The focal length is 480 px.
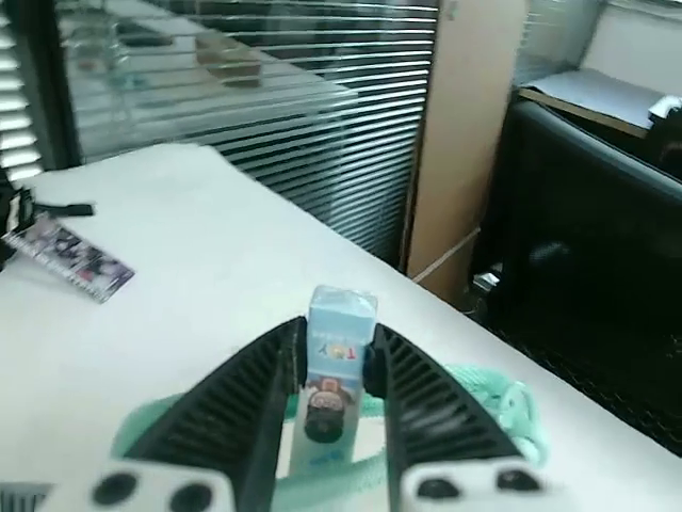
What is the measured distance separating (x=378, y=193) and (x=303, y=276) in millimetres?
640

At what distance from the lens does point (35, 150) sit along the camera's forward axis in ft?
1.828

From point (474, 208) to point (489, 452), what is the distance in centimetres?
131.4

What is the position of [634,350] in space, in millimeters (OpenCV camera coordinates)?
(298, 99, 507)

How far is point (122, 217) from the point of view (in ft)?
1.746

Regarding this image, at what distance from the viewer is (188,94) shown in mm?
672

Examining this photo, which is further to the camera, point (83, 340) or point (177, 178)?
point (177, 178)

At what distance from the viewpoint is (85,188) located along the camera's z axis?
0.565 metres

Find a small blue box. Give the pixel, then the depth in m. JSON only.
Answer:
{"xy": [341, 309], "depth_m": 0.129}

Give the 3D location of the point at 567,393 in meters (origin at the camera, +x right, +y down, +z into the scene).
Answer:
(0.198, 0.125, 0.441)

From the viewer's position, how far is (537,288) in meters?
0.596

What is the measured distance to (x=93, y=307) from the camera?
1.380 ft

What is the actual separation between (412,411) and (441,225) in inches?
45.26

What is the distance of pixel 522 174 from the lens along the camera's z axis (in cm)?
51.7

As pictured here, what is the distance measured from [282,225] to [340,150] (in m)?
0.419

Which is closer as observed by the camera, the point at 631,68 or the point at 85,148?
the point at 85,148

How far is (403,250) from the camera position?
3.791 feet

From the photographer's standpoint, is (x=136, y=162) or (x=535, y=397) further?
(x=136, y=162)
